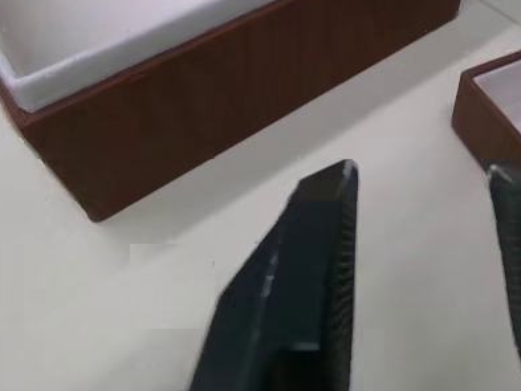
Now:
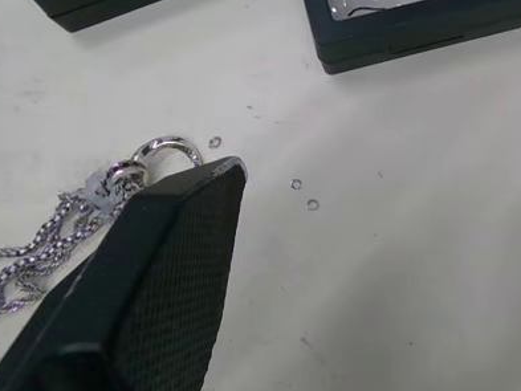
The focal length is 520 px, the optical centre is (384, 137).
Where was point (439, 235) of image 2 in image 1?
out of view
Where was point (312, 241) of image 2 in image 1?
out of view
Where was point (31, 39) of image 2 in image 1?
out of view
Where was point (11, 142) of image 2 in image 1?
out of view
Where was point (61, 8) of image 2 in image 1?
out of view
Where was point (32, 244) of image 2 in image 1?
out of view
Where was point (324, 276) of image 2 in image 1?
out of view
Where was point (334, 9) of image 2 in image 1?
out of view
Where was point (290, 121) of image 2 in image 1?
out of view
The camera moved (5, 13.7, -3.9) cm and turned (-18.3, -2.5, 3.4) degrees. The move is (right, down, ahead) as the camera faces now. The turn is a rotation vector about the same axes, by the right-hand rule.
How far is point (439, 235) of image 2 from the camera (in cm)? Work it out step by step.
Same point in image 1: out of view, so can't triangulate
Depth ~ 13.7 cm
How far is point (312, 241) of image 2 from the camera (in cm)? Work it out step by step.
Same point in image 1: out of view, so can't triangulate
Depth ~ 13.7 cm
